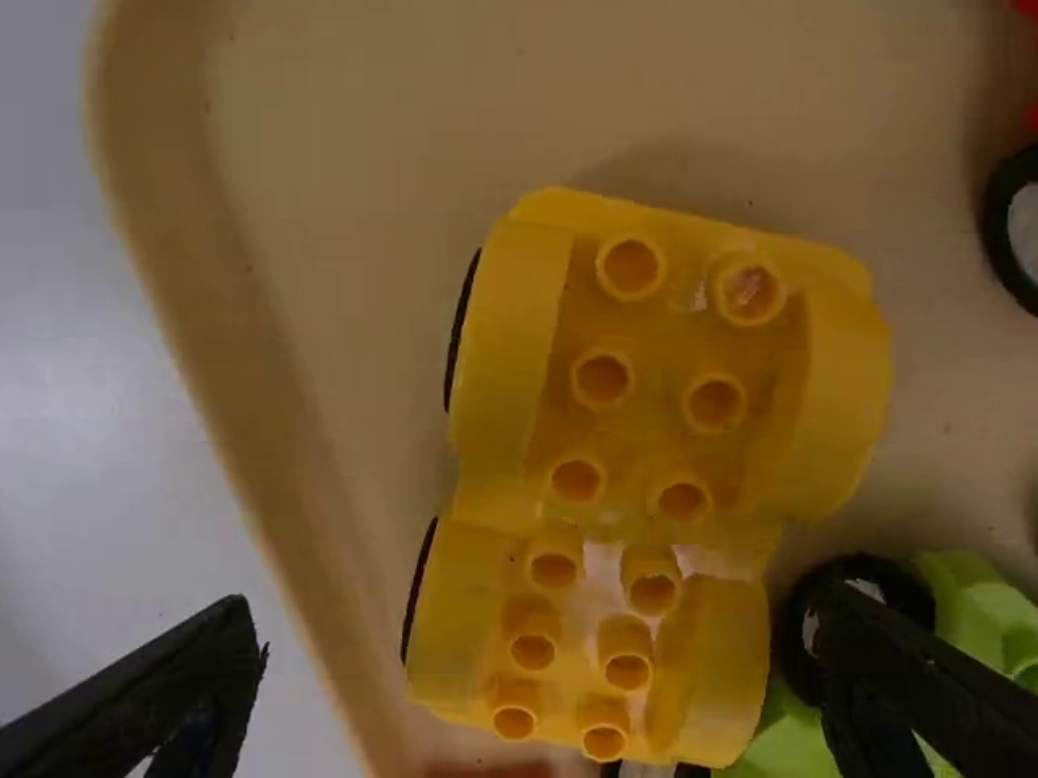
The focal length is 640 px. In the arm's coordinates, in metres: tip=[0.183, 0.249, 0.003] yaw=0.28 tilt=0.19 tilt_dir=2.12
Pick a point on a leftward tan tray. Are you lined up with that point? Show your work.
Leftward tan tray: pixel (308, 161)
Spot straight below the gripper: (538, 596)
Gap right in the picture ≈ -0.039 m
Gap up in the picture ≈ 0.068 m
Picture right, in the arm's axes = (cos(yaw), sin(yaw)) = (cos(0.28), sin(0.28)) = (0.961, 0.276)
Picture up, in the arm's axes = (-sin(yaw), cos(yaw)) = (-0.276, 0.961)
Move = gap right × picture right + gap up × picture up = -0.039 × (0.961, 0.276) + 0.068 × (-0.276, 0.961) = (-0.056, 0.055) m
Target = tip + move = (0.183, 0.249) + (-0.056, 0.055) = (0.127, 0.304) m
Distance to move = √((-0.056)² + 0.055²) = 0.078 m
Lined up (within 0.02 m)? 0.078 ≥ 0.02, so no
